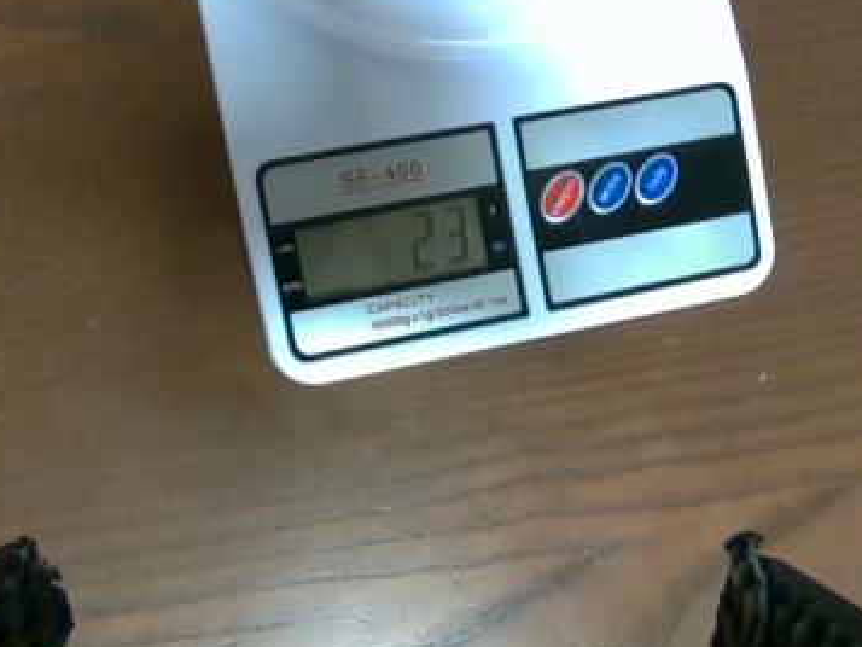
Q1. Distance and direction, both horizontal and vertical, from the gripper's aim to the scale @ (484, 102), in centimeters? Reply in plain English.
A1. Along its own axes, the gripper should go toward the scale @ (484, 102) by 2.5 cm to the right and 3.1 cm up.

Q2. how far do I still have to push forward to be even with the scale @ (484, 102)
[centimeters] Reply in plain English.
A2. Counting only the direction the gripper points, the scale @ (484, 102) is ahead of the jaw tips by 15.4 cm.

